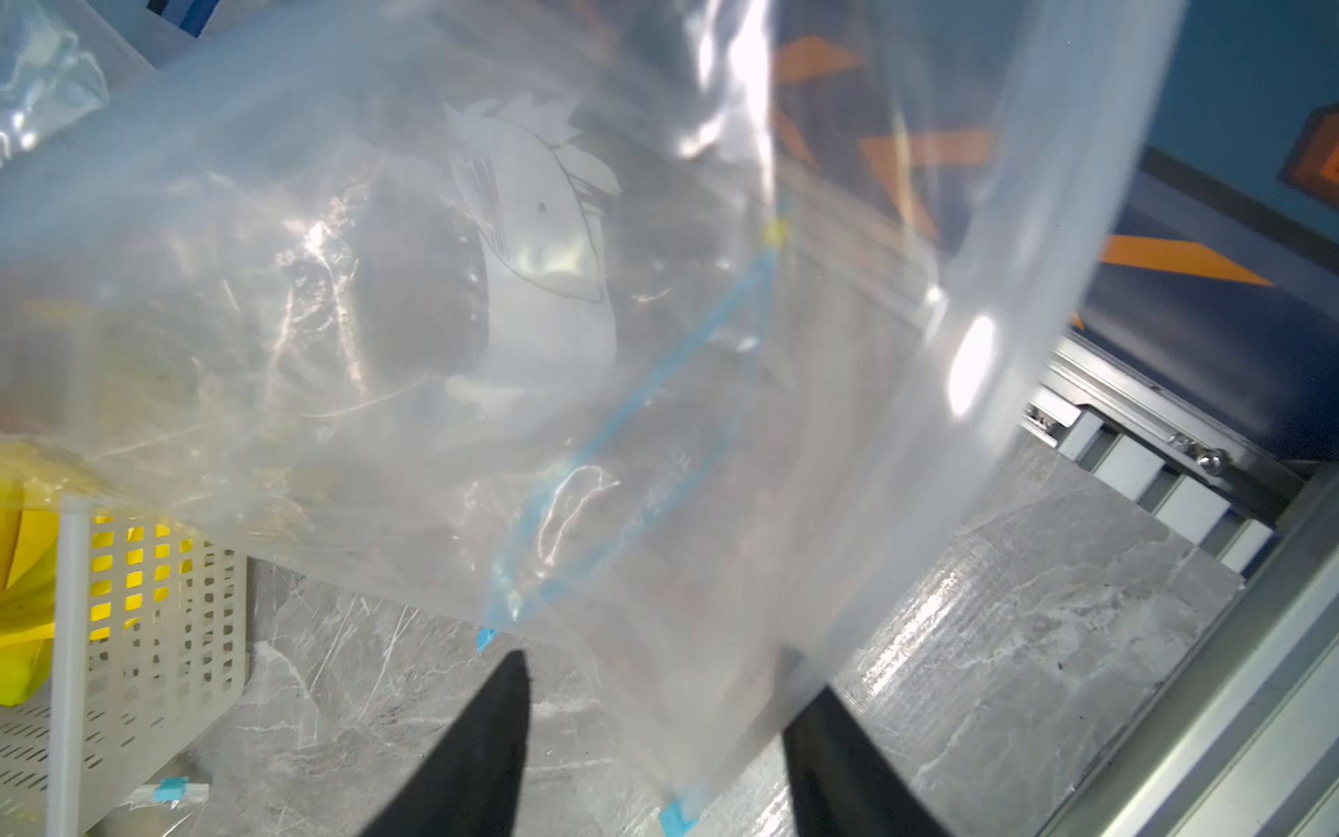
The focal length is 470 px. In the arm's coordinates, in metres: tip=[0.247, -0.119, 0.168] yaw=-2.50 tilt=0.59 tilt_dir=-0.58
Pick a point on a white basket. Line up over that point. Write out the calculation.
White basket: at (150, 588)
Spot straight below the gripper: (726, 540)
Error right in the picture ≈ -0.294 m
Error up in the picture ≈ -0.025 m
Picture right, in the arm's axes = (cos(yaw), sin(yaw)) = (cos(-2.50), sin(-2.50)) = (-0.801, -0.598)
Picture up, in the arm's axes = (-sin(yaw), cos(yaw)) = (0.598, -0.801)
Move = error right × picture right + error up × picture up = -0.294 × (-0.801, -0.598) + (-0.025) × (0.598, -0.801) = (0.221, 0.196) m
New position = tip + move = (0.247, -0.119) + (0.221, 0.196) = (0.468, 0.077) m
Length of the move = √(0.221² + 0.196²) = 0.295 m
Lined up before the move (within 0.02 m)? 0.295 ≥ 0.02, so no
